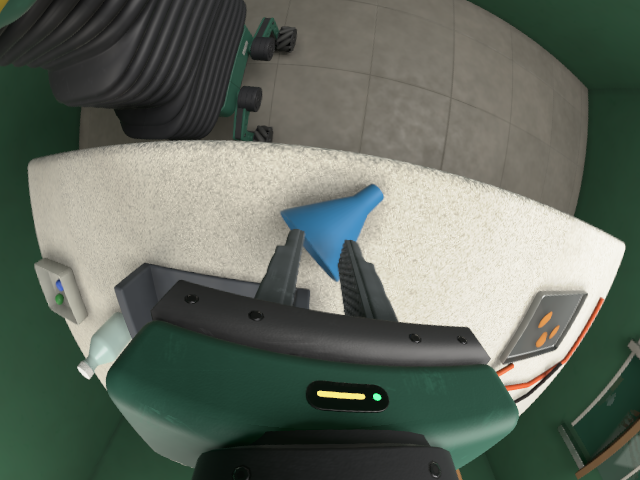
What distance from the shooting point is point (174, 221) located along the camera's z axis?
0.986 feet

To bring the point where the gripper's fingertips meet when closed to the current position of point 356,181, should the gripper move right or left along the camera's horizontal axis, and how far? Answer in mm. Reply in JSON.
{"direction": "right", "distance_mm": 43}

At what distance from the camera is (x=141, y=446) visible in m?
1.07

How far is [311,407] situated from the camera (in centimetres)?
4.1

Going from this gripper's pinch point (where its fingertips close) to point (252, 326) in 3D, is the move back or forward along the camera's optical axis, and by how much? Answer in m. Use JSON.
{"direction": "back", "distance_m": 0.124}

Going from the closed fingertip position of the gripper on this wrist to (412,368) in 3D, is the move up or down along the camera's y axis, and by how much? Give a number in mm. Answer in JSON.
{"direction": "down", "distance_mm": 28}

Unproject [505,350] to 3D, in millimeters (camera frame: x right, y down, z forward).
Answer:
(435, 259, 405)

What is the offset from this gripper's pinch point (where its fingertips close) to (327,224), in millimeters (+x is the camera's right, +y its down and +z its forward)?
(6, -22, 43)

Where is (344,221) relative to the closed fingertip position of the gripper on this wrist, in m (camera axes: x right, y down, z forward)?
(0.023, -0.025, 0.054)

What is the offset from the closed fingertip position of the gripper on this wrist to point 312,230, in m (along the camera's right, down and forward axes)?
(-0.008, -0.016, 0.034)

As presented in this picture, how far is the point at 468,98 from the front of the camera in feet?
2.84

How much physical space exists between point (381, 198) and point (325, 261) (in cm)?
10.7

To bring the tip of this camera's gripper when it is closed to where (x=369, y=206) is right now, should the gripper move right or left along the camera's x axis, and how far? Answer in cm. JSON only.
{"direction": "right", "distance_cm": 5.4}

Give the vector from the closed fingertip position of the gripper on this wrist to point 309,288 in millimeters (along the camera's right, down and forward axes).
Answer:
(-16, 62, 152)

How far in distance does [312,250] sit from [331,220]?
8.5 centimetres

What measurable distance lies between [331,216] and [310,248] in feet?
0.28

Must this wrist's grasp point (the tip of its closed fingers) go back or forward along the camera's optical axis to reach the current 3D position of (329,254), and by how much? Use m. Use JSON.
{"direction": "forward", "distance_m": 0.036}

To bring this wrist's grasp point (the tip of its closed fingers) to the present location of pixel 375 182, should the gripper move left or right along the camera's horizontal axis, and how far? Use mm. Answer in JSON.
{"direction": "right", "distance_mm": 67}

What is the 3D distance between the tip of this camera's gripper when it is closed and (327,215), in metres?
0.06

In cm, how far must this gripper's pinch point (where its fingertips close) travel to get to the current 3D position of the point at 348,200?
9.2
